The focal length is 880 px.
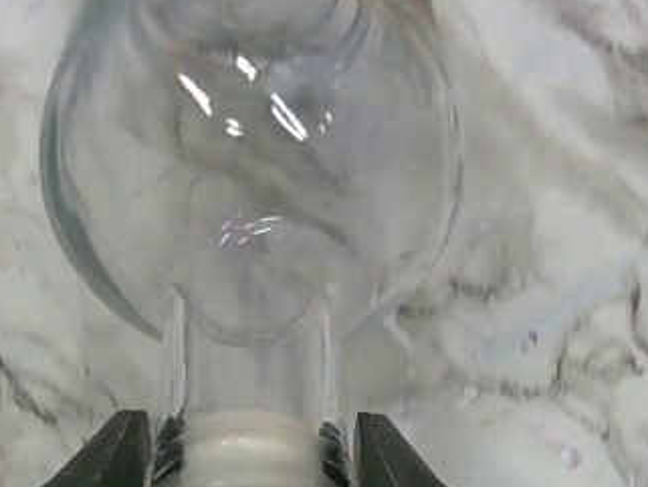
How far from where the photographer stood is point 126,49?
0.596ft

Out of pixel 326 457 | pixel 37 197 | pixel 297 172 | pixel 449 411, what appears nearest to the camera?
pixel 326 457

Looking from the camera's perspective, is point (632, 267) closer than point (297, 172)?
No

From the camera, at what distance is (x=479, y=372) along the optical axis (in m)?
0.271

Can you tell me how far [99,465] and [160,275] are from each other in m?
0.068

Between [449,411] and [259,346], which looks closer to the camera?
[259,346]

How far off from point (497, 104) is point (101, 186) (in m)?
0.167

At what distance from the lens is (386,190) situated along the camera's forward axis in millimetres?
181

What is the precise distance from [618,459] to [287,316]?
0.146 m

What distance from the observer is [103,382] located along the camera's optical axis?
0.272 m

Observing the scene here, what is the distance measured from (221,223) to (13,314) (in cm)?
13.7

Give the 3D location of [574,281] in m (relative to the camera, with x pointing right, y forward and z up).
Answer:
(0.079, 0.281, -0.013)

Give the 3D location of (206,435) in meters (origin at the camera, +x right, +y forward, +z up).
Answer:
(-0.017, 0.127, -0.028)

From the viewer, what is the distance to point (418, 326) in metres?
0.277

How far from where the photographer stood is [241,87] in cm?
17.8

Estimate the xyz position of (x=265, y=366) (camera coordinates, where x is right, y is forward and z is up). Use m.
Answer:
(-0.010, 0.146, -0.021)

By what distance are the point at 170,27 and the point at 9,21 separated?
0.560 ft

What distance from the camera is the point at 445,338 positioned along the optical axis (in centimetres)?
27.5

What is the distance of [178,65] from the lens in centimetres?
17.9

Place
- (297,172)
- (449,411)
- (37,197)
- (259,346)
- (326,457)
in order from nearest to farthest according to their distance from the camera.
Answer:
(326,457) → (259,346) → (297,172) → (449,411) → (37,197)

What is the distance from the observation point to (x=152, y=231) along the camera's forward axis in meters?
0.178

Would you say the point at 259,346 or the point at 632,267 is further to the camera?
the point at 632,267

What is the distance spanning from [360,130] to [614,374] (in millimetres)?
136
